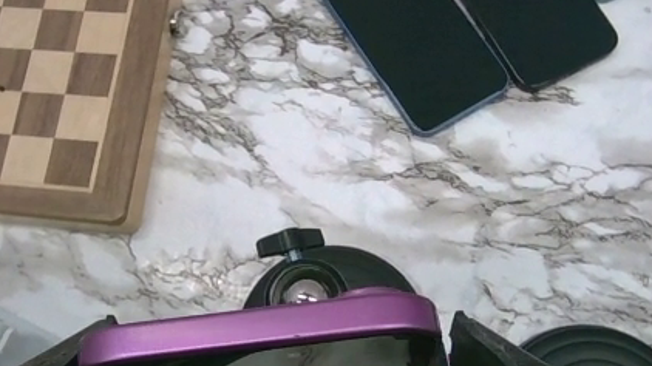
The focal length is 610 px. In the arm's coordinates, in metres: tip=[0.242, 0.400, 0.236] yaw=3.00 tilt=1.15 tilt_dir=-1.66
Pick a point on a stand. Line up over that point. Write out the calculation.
Stand: pixel (305, 288)
Spot straight below the gripper: (285, 336)
Gap right in the picture: about 0.000 m
Gap up in the picture: about 0.021 m
Picture right, in the arm's axes = (cos(yaw), sin(yaw)) = (cos(3.00), sin(3.00)) = (-0.990, 0.141)
Picture up, in the arm's axes = (-sin(yaw), cos(yaw)) = (-0.141, -0.990)
Move = gap right * picture right + gap up * picture up = 0.000 * (-0.990, 0.141) + 0.021 * (-0.141, -0.990) = (-0.003, -0.021) m
Target = tip + move = (0.242, 0.400) + (-0.003, -0.021) = (0.239, 0.379) m
Distance to move = sqrt((-0.003)^2 + (-0.021)^2) = 0.021 m
Lined up before moving (within 0.02 m)? 0.021 >= 0.02, so no
